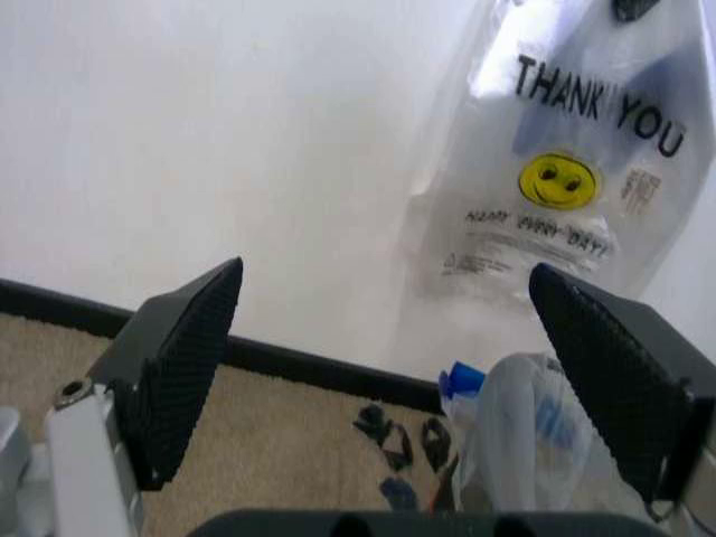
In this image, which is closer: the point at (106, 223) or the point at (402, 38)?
The point at (402, 38)
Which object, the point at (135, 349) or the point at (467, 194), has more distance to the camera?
The point at (467, 194)
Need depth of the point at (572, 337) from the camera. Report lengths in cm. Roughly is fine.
Around 10 cm
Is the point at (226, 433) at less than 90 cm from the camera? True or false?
True
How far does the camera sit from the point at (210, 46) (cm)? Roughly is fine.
Around 41 cm
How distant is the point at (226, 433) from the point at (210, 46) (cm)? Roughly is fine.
Around 40 cm
